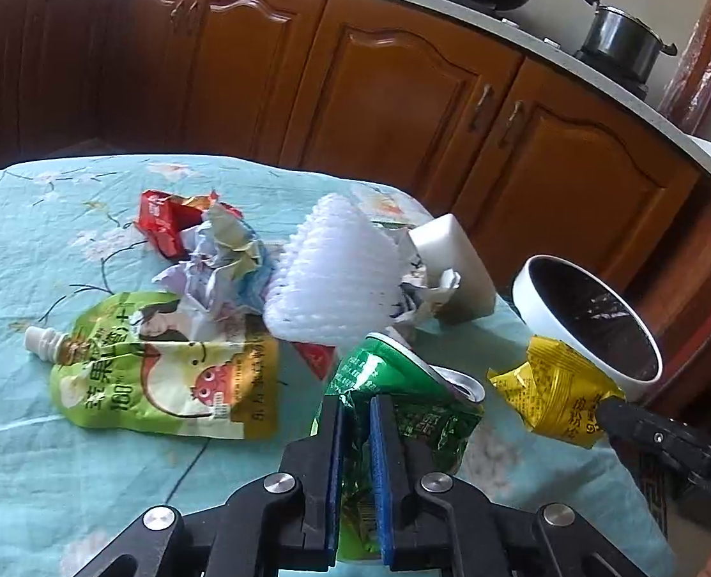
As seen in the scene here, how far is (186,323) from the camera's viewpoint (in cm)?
21.5

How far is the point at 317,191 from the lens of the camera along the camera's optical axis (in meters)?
0.433

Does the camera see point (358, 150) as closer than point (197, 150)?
Yes

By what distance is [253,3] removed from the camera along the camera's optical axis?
2.549 ft

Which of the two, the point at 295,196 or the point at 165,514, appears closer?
the point at 165,514

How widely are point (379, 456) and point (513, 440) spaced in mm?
201

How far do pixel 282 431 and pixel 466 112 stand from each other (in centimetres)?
74.1

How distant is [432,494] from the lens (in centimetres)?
7.4

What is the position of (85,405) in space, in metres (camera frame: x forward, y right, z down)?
(0.169, -0.141, 0.060)

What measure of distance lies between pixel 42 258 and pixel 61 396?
5.96 inches

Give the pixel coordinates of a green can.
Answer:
(404, 400)

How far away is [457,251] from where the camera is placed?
10.92 inches

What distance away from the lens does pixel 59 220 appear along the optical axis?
0.286 m

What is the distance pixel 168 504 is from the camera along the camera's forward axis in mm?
159

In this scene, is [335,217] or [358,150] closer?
[335,217]

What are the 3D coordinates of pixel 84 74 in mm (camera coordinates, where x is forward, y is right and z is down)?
(973, -902, -721)

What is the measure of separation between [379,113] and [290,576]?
846 millimetres

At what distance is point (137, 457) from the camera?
171 millimetres
